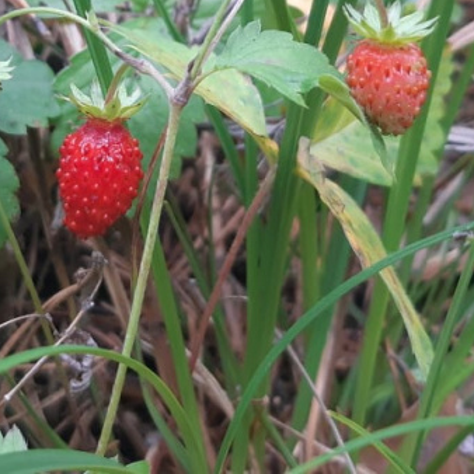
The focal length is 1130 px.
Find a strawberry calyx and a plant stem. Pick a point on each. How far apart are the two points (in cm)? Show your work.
Strawberry calyx: pixel (390, 25), depth ≈ 14.3 cm
Plant stem: pixel (143, 271), depth ≈ 13.1 cm
Offset in the image plane ≈ 4.3 cm
Depth offset = 14.3 - 13.1 = 1.2 cm
Total distance = sqrt(offset in the image plane^2 + depth offset^2) = sqrt(4.3^2 + 1.2^2) = 4.5 cm
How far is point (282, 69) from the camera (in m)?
0.13
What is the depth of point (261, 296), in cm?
16.3
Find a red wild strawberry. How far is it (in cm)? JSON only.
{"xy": [100, 164], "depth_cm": 14.4}
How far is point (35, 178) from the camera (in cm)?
19.3
